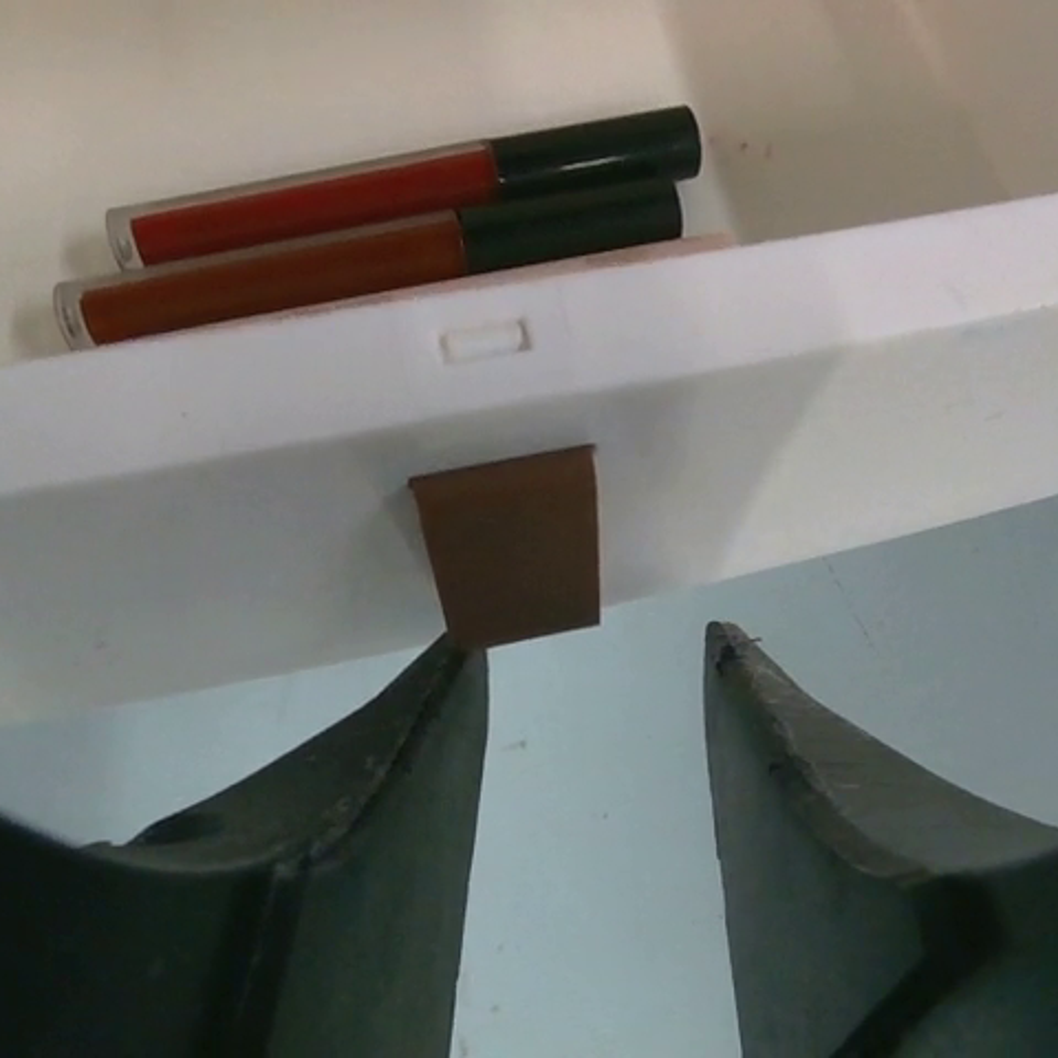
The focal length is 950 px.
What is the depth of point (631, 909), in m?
0.282
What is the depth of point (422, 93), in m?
0.186
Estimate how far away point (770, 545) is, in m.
0.149
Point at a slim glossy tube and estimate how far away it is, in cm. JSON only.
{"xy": [563, 159], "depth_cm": 17.0}
